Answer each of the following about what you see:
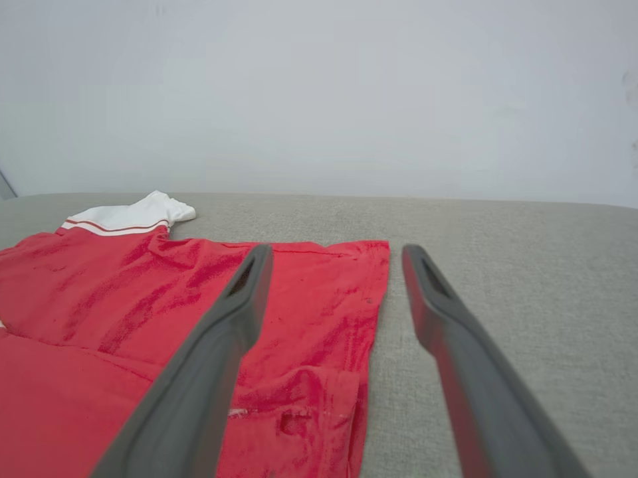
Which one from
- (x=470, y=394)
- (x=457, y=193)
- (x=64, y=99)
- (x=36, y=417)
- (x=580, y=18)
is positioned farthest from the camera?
(x=64, y=99)

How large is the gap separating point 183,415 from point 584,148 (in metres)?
0.639

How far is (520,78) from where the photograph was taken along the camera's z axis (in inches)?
17.90

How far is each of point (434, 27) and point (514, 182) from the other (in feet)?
0.927

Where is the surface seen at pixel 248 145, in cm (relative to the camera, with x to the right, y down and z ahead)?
(-13.7, -18.2, 62.7)

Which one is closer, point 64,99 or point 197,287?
point 197,287

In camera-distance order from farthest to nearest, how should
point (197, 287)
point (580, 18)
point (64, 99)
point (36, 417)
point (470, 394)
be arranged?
1. point (64, 99)
2. point (580, 18)
3. point (197, 287)
4. point (36, 417)
5. point (470, 394)

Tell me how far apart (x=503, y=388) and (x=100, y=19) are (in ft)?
2.567

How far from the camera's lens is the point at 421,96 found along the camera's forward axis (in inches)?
19.80

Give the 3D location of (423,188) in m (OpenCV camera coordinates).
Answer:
(0.192, -0.094, 0.587)

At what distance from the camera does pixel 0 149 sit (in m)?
0.829

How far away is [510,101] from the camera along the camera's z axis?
47.5 cm

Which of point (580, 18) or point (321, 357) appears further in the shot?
point (580, 18)

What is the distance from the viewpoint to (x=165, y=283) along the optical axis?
11.58 inches

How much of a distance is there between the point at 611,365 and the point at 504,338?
0.066 m

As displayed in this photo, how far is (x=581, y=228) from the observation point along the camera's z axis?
324 mm

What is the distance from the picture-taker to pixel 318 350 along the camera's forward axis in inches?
8.71

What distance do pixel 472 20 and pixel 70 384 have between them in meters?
0.595

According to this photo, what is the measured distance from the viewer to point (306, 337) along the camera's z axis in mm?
232

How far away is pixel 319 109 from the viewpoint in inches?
21.84

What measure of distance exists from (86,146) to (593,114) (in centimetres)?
98.4

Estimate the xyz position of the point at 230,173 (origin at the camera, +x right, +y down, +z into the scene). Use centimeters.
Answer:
(-18.2, -13.7, 67.1)

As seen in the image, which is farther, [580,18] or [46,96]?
[46,96]
